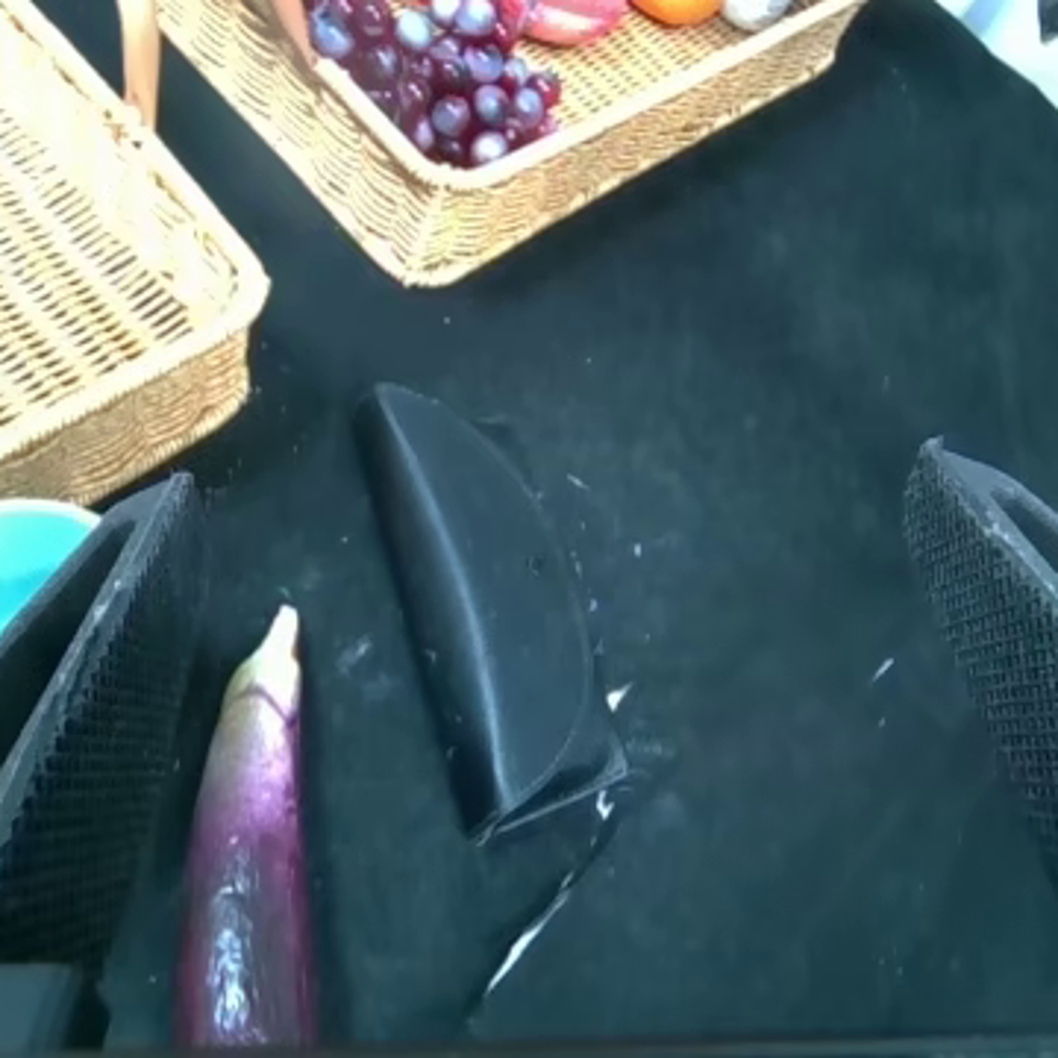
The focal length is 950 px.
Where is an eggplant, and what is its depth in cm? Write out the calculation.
Location: (251, 853)
Edges: (195, 825), (301, 825)
Size in pixels = 301 − 195 = 106 px
Physical size ≈ 3.2 cm
Distance = focal length × physical size / size in pixels = 950 × 3.2 / 106 = 28.7 cm
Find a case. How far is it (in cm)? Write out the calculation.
Location: (483, 621)
Edges: (437, 402), (551, 815)
Size in pixels = √((551 − 437)² + (815 − 402)²) = 428 px
Physical size ≈ 16.6 cm
Distance = focal length × physical size / size in pixels = 950 × 16.6 / 428 = 36.8 cm
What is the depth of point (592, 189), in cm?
49.7
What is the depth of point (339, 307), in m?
0.434
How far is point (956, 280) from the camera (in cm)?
56.7
